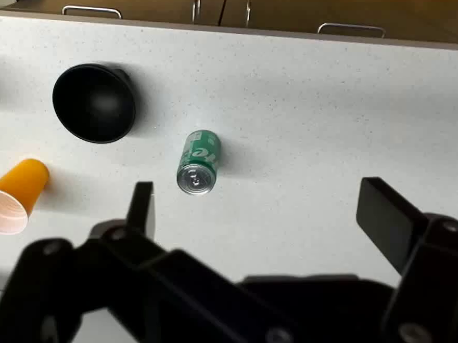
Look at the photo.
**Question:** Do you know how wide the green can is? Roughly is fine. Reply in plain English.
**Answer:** About 0.05 m across.

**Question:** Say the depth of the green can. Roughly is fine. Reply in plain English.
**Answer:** 0.54 m from the camera.

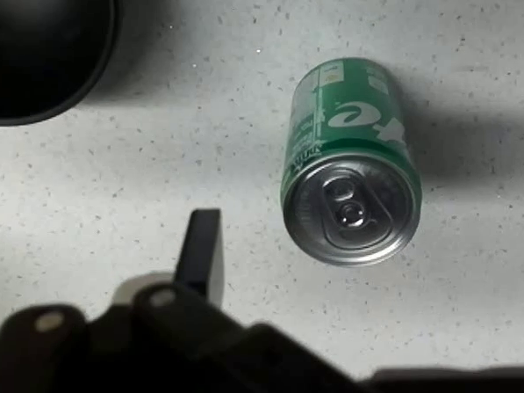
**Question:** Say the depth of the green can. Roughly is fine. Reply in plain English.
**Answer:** 0.24 m from the camera.

